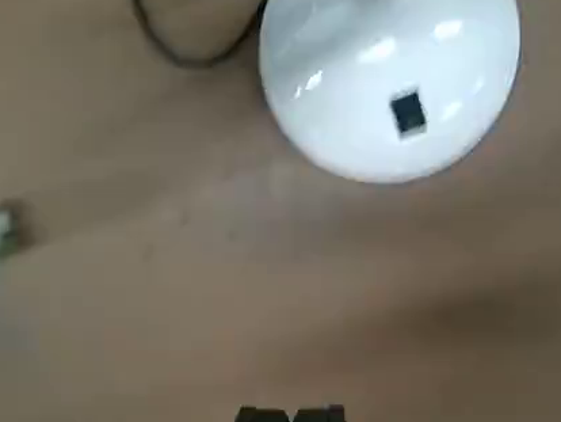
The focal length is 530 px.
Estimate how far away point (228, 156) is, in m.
0.309
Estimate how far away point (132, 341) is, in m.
0.343
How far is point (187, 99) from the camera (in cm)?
30.5
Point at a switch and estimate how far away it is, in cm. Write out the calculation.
Location: (409, 110)
Edges: (403, 95), (414, 132)
Apparent size = √((414 - 403)² + (132 - 95)²) = 39 px
Actual size ≈ 1.9 cm
Depth = focal length × actual size / apparent size = 530 × 1.9 / 39 = 25.8 cm
